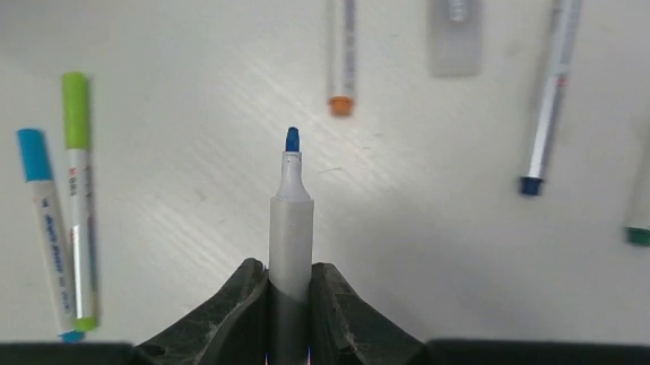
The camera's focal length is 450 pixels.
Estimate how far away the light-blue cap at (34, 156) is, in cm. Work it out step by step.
True size: about 3.1 cm
Opposite edges: (29, 127), (39, 181)
Size in the image = sqrt((39 - 29)^2 + (181 - 127)^2) = 55 px
Distance from the camera = focal length * true size / size in the image = 450 * 3.1 / 55 = 25.4 cm
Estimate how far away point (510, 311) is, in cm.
20.9
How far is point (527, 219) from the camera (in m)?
0.208
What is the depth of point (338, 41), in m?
0.214
